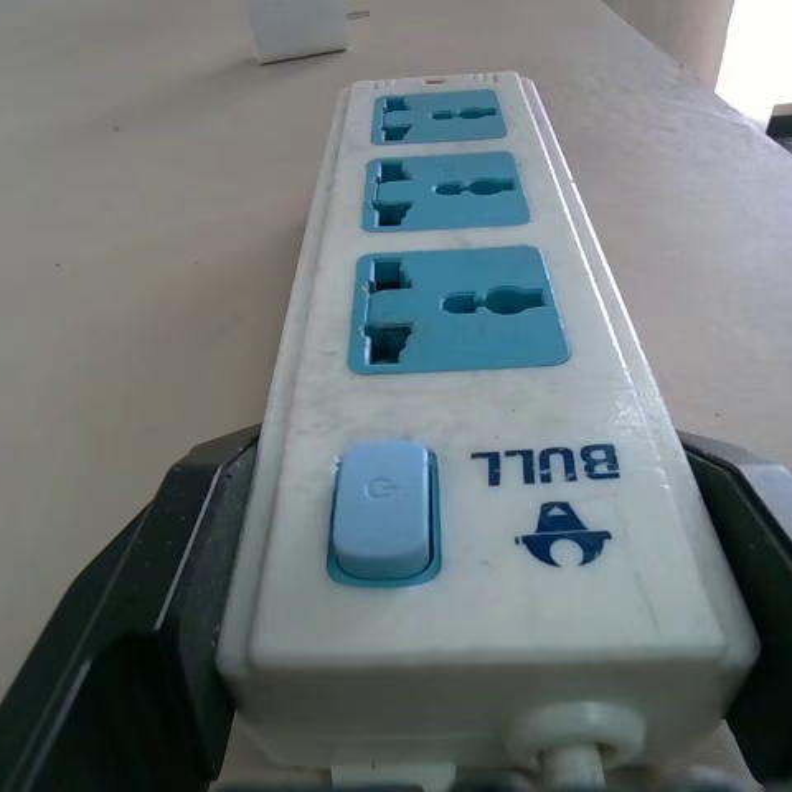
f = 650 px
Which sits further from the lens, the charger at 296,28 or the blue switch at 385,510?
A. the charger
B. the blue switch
A
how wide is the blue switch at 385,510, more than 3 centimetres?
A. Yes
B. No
B
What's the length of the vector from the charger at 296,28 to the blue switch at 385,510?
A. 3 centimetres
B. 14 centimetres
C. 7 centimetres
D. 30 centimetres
D
